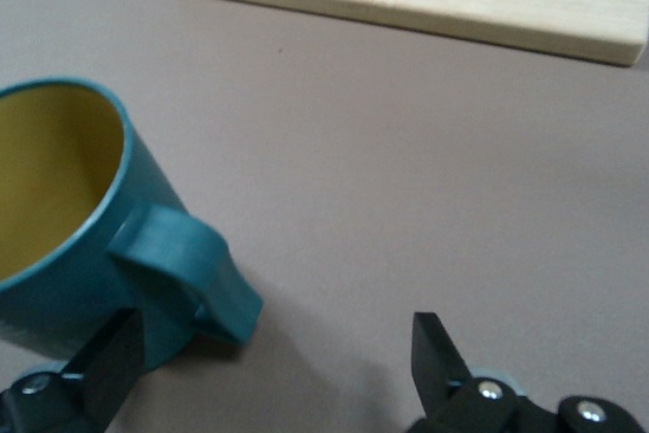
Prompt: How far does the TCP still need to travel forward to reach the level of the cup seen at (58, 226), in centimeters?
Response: Something like 4.2 centimeters.

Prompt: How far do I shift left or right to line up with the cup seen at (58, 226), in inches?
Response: 4.0 inches left.

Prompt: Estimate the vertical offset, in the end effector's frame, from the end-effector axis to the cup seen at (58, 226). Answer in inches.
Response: It's 1.2 inches up in the gripper's frame.

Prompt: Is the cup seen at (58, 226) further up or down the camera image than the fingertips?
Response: In the camera image, the cup seen at (58, 226) appears further up.

